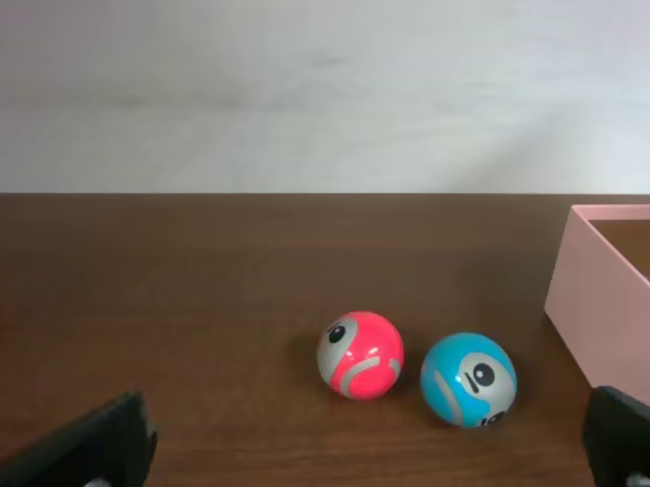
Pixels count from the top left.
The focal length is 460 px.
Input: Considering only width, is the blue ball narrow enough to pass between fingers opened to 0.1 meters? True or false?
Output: True.
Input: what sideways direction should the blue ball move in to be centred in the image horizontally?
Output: left
